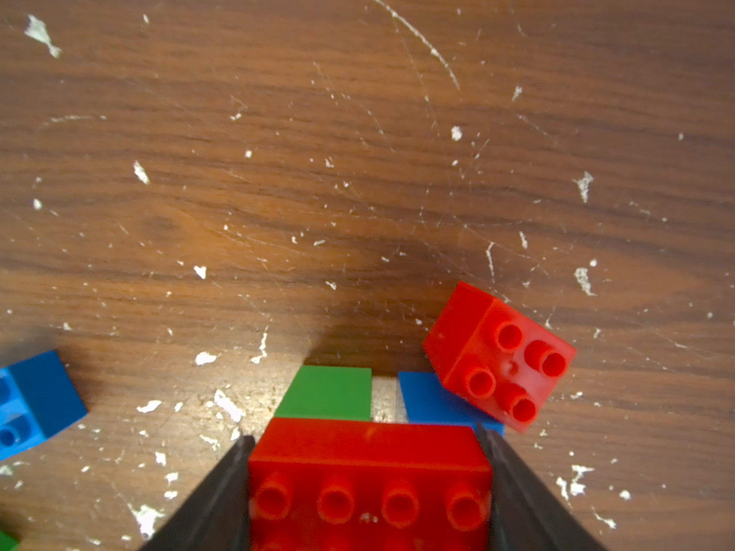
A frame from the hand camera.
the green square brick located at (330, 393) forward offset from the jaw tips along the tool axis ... 2 centimetres
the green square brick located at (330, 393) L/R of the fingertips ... Left
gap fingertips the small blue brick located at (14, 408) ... 14 centimetres
